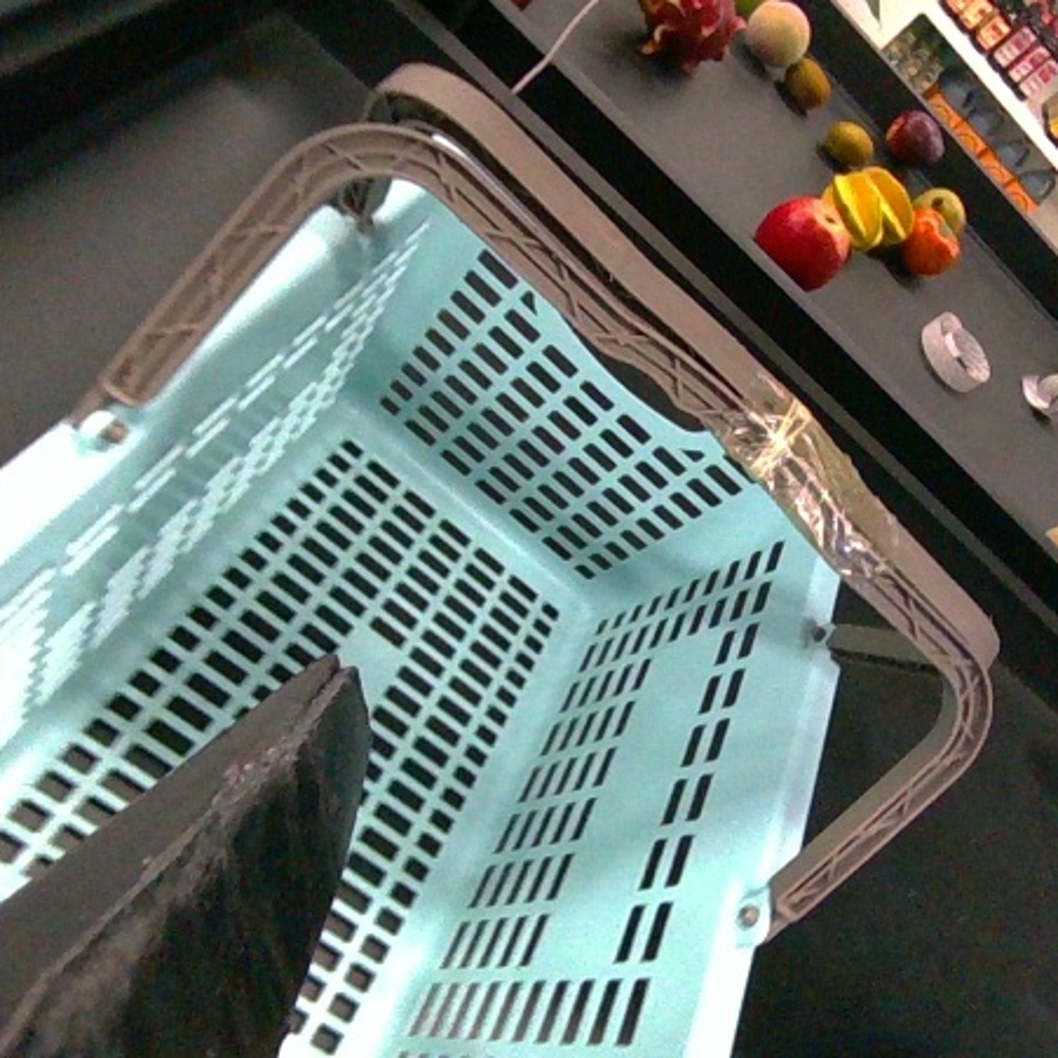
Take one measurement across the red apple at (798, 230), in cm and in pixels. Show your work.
Physical size: about 9.5 cm
Edges: (775, 207), (838, 270)
Size in the image = sqrt((838 - 775)^2 + (270 - 207)^2) = 89 px
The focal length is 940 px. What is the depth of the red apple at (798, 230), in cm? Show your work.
Distance = focal length * physical size / size in the image = 940 * 9.5 / 89 = 100.3 cm
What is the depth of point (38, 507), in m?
0.247
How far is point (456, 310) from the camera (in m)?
0.515
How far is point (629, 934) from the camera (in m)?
0.369
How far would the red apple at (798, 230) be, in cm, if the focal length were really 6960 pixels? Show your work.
Distance = focal length * physical size / size in the image = 6960 * 9.5 / 89 = 742.9 cm
